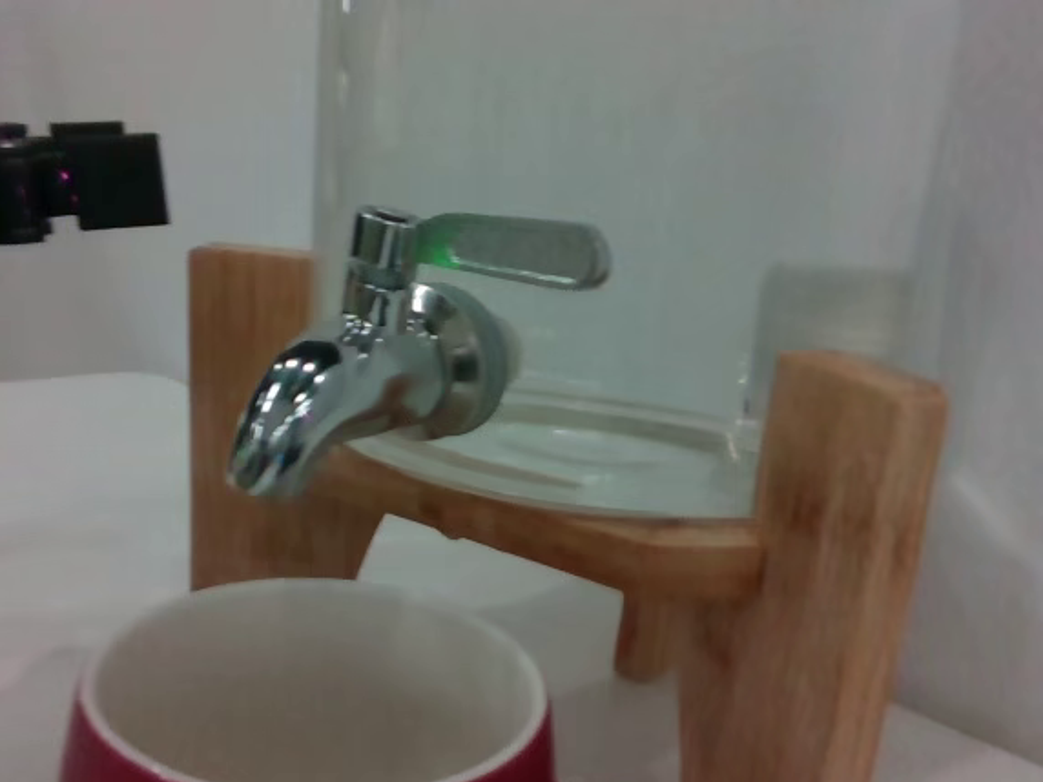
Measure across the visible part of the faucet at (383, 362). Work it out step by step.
Real size ~ 6.6 cm
Edges: (274, 495), (505, 217)
Apparent size = sqrt((505 - 274)**2 + (495 - 217)**2) = 361 px
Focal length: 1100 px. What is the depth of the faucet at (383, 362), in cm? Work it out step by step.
Distance from the camera = focal length * real size / apparent size = 1100 * 6.6 / 361 = 20.1 cm
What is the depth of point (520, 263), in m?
0.187
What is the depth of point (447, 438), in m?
0.249
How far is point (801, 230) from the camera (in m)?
0.226
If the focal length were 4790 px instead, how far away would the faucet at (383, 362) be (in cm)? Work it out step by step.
Distance from the camera = focal length * real size / apparent size = 4790 * 6.6 / 361 = 87.6 cm
